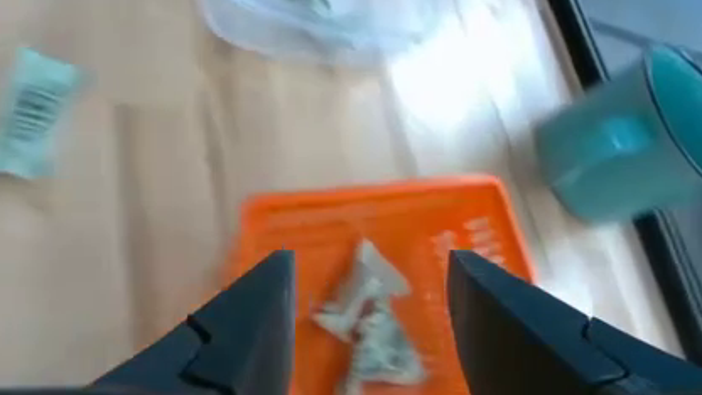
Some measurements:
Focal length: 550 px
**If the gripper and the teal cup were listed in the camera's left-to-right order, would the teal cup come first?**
no

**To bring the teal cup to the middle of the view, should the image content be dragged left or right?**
left

